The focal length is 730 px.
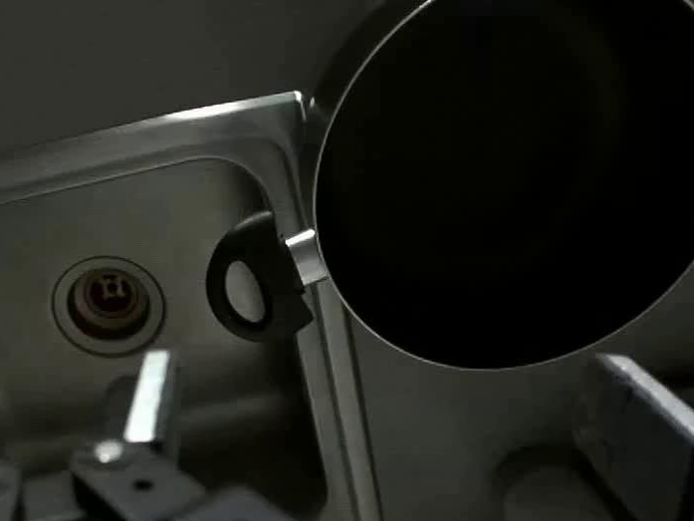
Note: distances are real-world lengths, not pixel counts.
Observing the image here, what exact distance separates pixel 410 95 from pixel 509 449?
339 mm

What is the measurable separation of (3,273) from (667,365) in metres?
0.624

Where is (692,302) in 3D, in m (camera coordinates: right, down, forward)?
(0.275, 0.035, 0.636)

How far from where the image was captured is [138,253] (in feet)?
2.383

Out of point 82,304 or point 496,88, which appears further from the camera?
point 82,304

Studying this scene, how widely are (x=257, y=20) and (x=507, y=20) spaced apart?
0.160 m

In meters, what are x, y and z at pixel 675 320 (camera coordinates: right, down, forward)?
(0.264, 0.050, 0.641)

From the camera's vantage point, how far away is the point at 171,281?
745 mm

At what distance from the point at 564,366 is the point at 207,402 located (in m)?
0.383

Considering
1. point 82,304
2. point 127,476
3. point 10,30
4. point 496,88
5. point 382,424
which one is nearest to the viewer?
point 127,476

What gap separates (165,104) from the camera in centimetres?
49.7

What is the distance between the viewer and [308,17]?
0.490 m

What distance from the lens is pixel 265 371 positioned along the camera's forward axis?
0.798 metres

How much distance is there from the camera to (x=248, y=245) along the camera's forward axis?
1.431 feet

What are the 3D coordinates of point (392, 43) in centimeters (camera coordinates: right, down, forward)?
(2.8, -14.0, 49.0)

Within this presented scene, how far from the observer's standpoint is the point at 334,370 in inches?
23.89

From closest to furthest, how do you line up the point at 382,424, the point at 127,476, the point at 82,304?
the point at 127,476
the point at 382,424
the point at 82,304

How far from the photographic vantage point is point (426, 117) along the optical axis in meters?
0.516

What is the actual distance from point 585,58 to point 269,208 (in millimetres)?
233

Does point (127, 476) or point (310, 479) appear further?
point (310, 479)

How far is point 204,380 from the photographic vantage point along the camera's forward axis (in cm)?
79.8

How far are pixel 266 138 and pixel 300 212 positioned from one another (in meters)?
0.060

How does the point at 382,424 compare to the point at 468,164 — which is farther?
the point at 382,424
